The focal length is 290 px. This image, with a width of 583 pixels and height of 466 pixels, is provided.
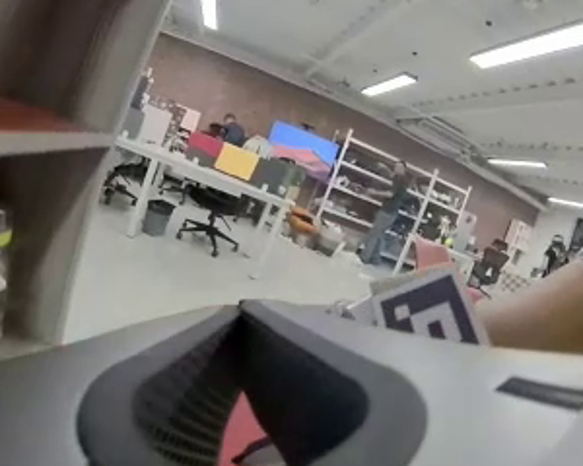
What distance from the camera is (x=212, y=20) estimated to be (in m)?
2.84

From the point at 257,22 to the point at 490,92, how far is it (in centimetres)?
296.7

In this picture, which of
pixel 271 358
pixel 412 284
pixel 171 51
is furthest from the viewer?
pixel 171 51

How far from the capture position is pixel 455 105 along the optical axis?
11.481ft

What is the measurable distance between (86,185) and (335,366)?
285mm

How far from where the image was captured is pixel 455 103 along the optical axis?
3499 mm

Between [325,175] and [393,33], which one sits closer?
[393,33]

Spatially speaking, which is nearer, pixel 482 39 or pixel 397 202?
pixel 482 39

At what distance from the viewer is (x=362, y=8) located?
232.5cm

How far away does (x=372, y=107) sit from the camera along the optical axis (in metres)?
4.22

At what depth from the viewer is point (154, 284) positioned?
72.94 inches

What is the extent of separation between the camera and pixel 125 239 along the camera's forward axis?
82.72 inches

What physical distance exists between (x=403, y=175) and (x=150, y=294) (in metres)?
3.67

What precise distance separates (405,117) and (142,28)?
183.37 inches

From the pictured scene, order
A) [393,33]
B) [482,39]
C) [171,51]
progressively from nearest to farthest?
[482,39] → [393,33] → [171,51]

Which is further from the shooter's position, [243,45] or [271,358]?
[243,45]

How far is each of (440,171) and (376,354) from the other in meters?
5.25

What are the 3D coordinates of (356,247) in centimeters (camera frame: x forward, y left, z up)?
(453.7, -97.0, -22.7)

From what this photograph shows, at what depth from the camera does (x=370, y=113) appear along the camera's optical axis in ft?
13.94

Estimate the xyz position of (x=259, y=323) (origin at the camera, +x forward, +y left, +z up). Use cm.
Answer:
(10.1, 1.0, -3.1)

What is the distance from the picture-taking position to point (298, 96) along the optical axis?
13.074 feet

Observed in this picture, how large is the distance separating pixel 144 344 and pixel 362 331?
63mm

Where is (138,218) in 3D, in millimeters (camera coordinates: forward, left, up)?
(2153, 1212, 80)
